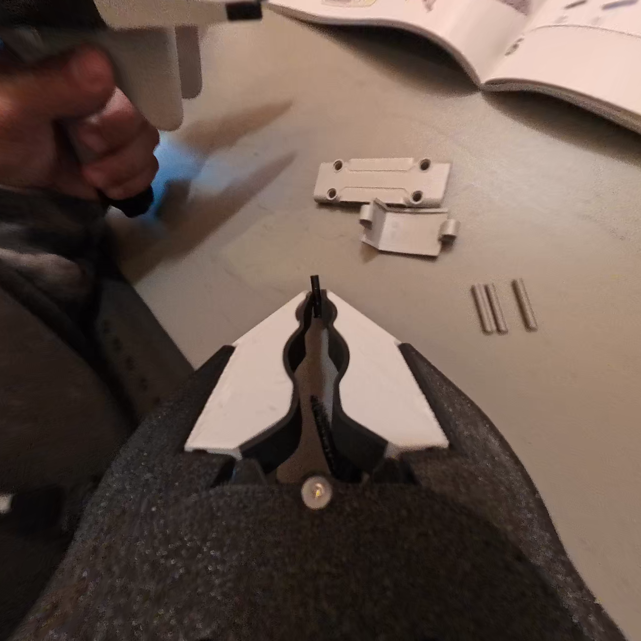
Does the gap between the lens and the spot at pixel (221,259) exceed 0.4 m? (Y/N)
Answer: N
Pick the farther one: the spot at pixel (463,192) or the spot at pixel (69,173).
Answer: the spot at pixel (69,173)
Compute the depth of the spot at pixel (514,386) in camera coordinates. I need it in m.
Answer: roughly 0.123 m
